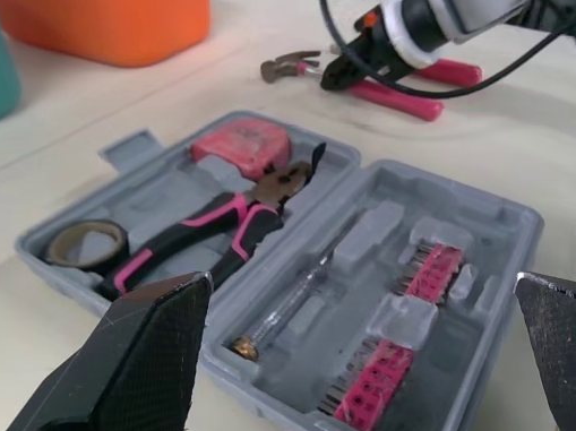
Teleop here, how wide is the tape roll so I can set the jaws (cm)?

Around 4.4 cm

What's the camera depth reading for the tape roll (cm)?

Around 24.9 cm

